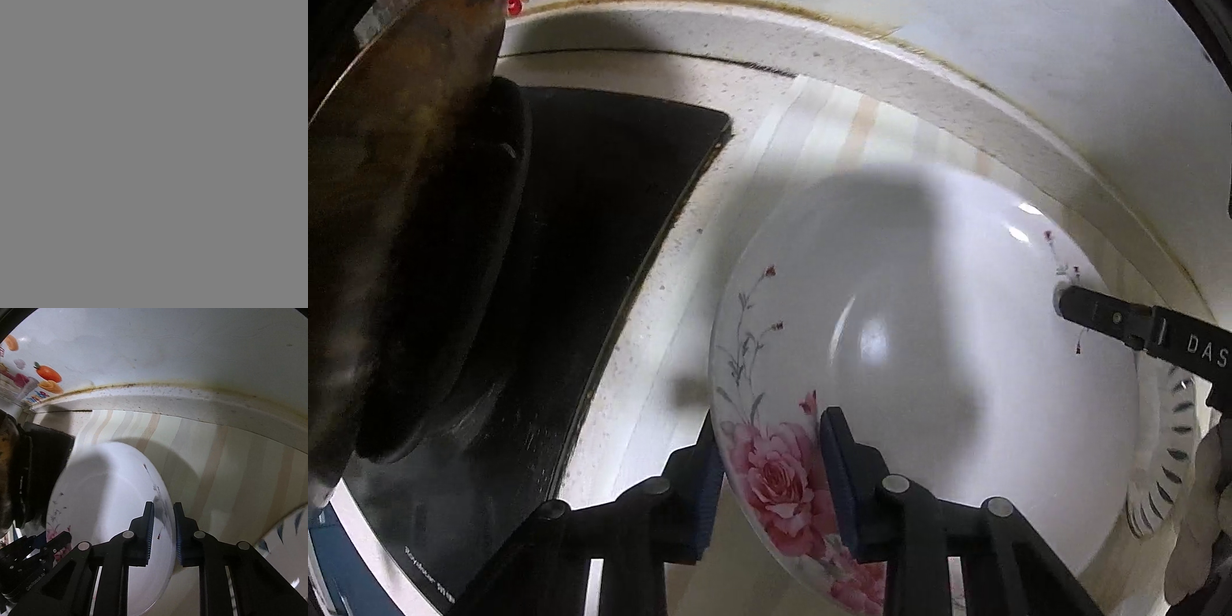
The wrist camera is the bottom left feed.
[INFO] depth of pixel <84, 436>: 22.9 cm
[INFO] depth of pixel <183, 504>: 13.8 cm
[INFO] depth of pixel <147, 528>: 7.9 cm
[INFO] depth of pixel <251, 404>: 9.4 cm
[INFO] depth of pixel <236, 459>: 12.6 cm
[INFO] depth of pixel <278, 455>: 10.7 cm
